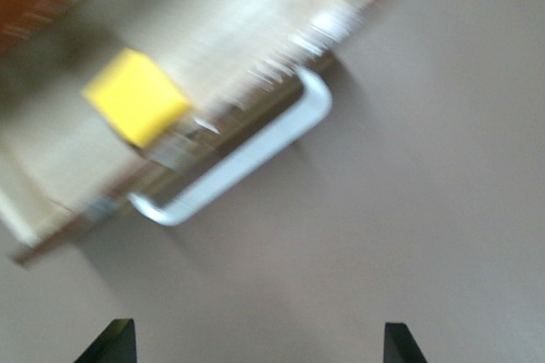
- To approach the yellow block located at (131, 92) from its side facing toward the gripper, should you come in from the right or left, in the camera's view?
= right
- Seen from the camera, which direction should I sweep my arm to get from the handle over to the yellow block located at (131, 92): right or left?
= left
